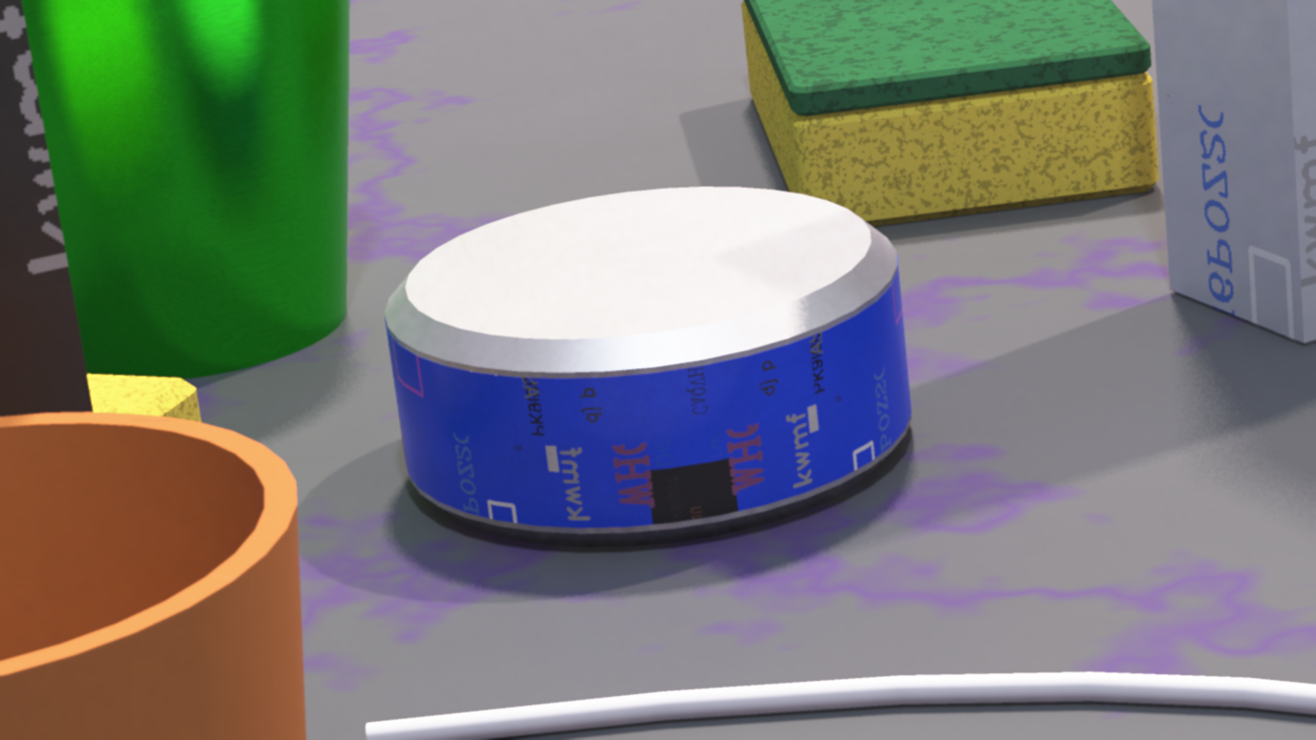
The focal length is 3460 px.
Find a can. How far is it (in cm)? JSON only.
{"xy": [650, 365], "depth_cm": 53.1}
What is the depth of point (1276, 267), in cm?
59.7
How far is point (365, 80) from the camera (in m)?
0.840
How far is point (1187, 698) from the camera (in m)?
0.469
